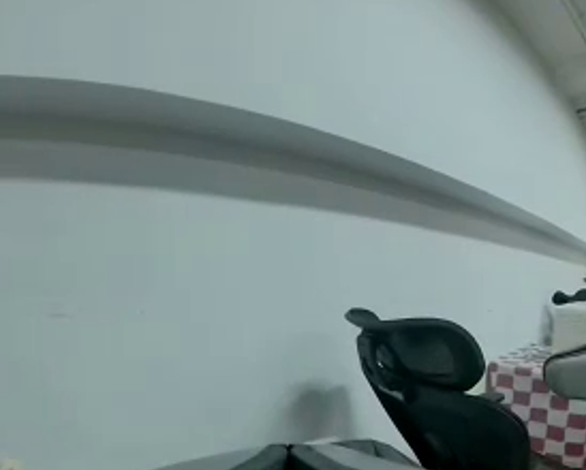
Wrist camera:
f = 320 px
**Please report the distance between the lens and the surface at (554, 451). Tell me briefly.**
Looks like 0.971 m.

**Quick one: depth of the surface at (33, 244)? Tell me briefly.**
Roughly 0.558 m from the viewpoint.

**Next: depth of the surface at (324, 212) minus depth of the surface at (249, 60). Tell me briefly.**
The gap is 0.233 m.

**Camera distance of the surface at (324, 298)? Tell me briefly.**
About 0.904 m from the camera.

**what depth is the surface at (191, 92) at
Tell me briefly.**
Roughly 0.632 m.

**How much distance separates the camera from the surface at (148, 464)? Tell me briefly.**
Close to 0.577 m.

